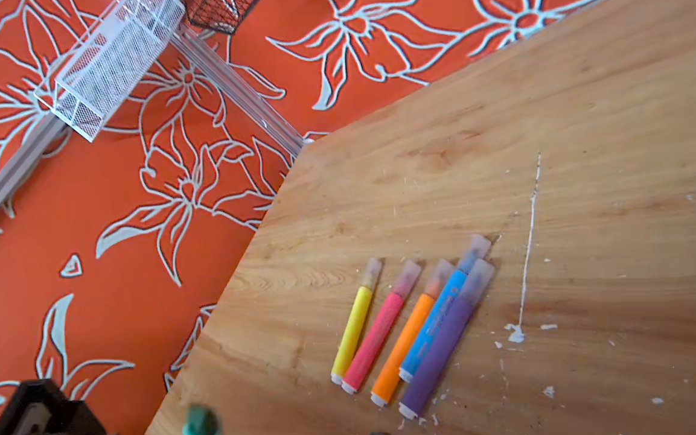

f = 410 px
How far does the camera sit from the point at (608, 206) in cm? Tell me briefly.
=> Around 34.8 centimetres.
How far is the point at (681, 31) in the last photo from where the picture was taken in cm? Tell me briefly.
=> The point at (681, 31) in the last photo sits about 40.5 centimetres away.
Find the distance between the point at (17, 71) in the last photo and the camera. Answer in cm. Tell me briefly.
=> That's 59.7 centimetres.
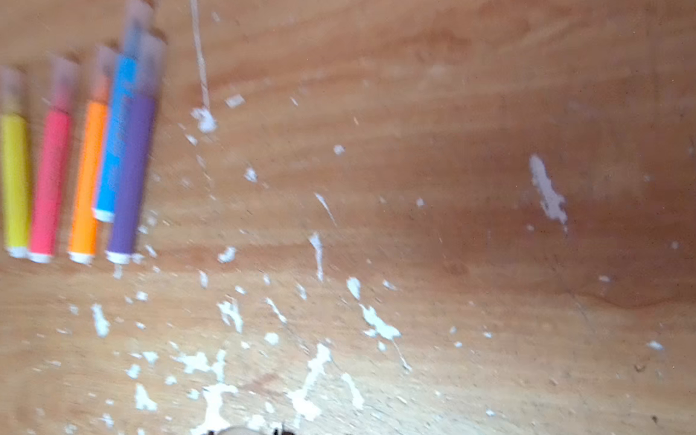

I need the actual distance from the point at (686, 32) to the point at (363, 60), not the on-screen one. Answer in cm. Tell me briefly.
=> It comes to 12.3 centimetres.
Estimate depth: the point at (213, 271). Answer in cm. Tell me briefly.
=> The depth is 22.3 centimetres.
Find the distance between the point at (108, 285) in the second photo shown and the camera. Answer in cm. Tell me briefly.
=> Roughly 23.5 centimetres from the viewpoint.
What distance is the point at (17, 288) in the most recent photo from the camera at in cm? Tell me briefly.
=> It's 24.9 centimetres away.
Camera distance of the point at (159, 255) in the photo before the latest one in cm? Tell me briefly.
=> 72.9 centimetres from the camera.
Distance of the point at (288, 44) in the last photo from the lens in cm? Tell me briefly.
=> That's 22.7 centimetres.
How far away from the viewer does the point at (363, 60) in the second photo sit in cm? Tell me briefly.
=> Approximately 21.9 centimetres.
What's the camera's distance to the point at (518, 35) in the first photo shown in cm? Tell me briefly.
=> 59.7 centimetres or so.
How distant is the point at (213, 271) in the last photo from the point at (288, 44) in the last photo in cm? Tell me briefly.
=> About 12.8 centimetres.
